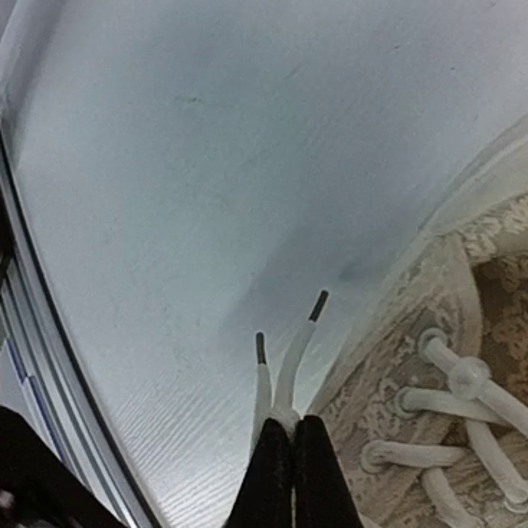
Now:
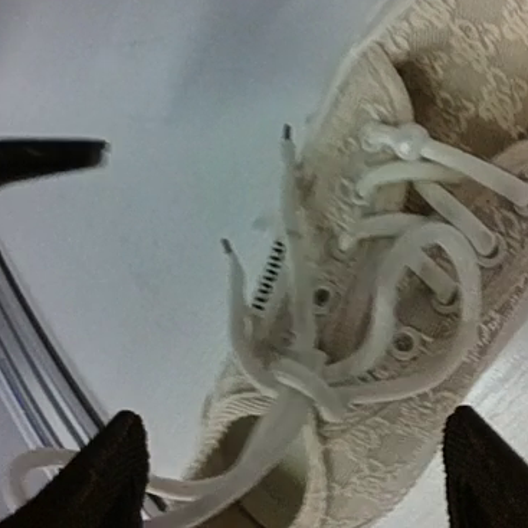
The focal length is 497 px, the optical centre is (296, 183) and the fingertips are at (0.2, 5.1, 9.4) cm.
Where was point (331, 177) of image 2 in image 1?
[379, 373]
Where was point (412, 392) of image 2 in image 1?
out of view
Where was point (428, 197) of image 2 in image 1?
[472, 437]
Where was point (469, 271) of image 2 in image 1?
[494, 513]
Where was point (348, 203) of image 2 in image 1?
[390, 411]
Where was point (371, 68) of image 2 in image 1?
[446, 265]
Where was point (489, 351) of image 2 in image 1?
out of view
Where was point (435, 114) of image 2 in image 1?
[508, 315]
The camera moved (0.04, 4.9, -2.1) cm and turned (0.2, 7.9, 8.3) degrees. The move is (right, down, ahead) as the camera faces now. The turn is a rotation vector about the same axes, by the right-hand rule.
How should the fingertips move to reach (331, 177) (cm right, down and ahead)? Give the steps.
Same point in image 1: (379, 373)
Lens distortion: large, but it has little effect on this depth
Without the rotation = (379, 373) rotated by (-0.2, -7.9, -8.3) degrees = (336, 363)
Parallax in y = 363 - 177 = 186 px
Pixels from centre = 363 - 183 = 180 px
Depth = (focal length * move down - pixels from centre * move ahead) / parallax = (497 * 4.9 - 180 * (-2.1)) / 186 = (2435.3 - (-378)) / 186 = 2813.3 / 186 = 15.1 cm
Right of the camera = (x - centre x) * depth / focal length = (331 - 296) * 15.1 / 497 = 1.1 cm
Down from the camera = (y - centre y) * depth / focal length = (177 - 183) * 15.1 / 497 = -0.2 cm
From the fingertips = (right, down, depth) - fingertips = (1.1, -0.2, 15.1) - (0.2, 5.1, 9.4) = (0.9, -5.3, 5.7) cm
Between the fingers? no
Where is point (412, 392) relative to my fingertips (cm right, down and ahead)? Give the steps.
Same point in image 1: out of view, so can't triangulate
Estimated depth ≈ 12.4 cm
Right of the camera ≈ 3.1 cm
Down from the camera ≈ 5.6 cm
From the fingertips = (right, down, depth) - fingertips = (3.1, 5.6, 12.4) - (0.2, 5.1, 9.4) = (2.9, 0.5, 3.0) cm
Between the fingers? no
